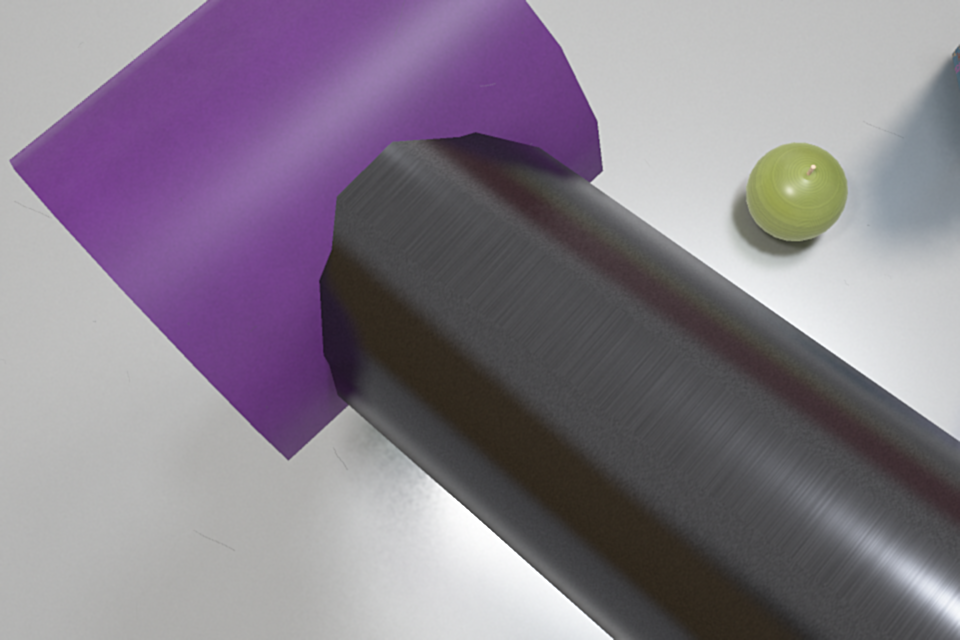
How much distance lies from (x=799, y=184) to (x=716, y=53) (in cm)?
13.4

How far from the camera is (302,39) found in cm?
20.3

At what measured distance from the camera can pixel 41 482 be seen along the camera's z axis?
66.9 centimetres

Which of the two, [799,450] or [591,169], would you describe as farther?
[591,169]

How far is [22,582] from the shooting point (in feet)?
2.141

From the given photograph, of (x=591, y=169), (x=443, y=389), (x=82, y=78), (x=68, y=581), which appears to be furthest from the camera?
(x=82, y=78)

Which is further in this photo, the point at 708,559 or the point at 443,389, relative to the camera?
the point at 443,389

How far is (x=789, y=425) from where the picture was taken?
0.566 feet

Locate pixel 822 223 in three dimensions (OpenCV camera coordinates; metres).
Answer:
(0.206, -0.058, 0.665)

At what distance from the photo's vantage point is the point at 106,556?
65.6cm

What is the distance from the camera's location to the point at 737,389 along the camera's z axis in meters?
0.176

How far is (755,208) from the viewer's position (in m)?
0.677

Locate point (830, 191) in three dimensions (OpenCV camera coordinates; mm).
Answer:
(209, -77, 658)

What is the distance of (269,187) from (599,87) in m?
0.568

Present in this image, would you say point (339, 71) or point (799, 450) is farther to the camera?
point (339, 71)

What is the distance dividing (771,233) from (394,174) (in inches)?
20.58

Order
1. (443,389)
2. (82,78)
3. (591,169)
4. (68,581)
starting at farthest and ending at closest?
(82,78) → (68,581) → (591,169) → (443,389)

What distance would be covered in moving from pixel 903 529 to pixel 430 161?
0.100m

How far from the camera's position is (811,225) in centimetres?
66.4

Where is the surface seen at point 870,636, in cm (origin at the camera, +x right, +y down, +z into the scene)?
(5.6, 4.6, 15.9)

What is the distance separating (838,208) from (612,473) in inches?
21.00

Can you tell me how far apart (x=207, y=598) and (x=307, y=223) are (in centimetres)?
50.2

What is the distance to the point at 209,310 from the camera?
195 millimetres
